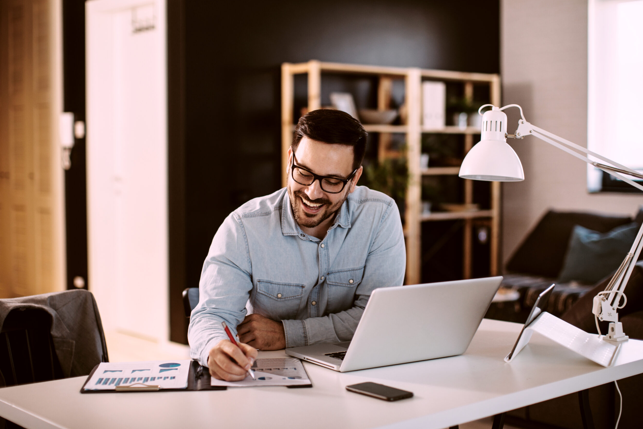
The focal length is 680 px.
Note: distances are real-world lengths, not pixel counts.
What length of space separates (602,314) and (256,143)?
313 centimetres

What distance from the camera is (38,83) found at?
18.4ft

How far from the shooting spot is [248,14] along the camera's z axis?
450 centimetres

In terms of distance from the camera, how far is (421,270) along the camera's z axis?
19.6 ft

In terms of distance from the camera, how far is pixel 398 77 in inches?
216

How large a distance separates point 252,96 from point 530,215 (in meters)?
2.99

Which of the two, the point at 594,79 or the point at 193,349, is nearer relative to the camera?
the point at 193,349

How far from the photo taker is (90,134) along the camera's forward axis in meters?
5.10

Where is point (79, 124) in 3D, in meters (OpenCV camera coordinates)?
(-1.83, -0.68, 5.18)

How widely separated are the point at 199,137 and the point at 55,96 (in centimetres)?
181

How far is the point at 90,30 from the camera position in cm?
507

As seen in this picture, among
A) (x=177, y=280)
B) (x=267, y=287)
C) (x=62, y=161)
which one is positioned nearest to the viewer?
(x=267, y=287)

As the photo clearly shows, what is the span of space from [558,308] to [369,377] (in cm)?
310

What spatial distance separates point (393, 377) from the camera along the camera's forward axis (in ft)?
4.85

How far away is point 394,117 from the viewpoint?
518cm

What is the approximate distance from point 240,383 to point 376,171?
3.64 metres

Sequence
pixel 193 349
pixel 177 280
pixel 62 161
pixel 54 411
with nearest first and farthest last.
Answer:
1. pixel 54 411
2. pixel 193 349
3. pixel 177 280
4. pixel 62 161

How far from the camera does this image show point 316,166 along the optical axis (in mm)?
1833

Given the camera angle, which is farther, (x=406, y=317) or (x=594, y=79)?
(x=594, y=79)

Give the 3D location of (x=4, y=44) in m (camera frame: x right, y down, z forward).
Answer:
(-2.80, -1.50, 6.06)

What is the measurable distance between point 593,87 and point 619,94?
212mm

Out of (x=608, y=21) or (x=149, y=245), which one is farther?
(x=608, y=21)

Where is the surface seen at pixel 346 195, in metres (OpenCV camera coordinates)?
(0.07, -0.05, 1.95)
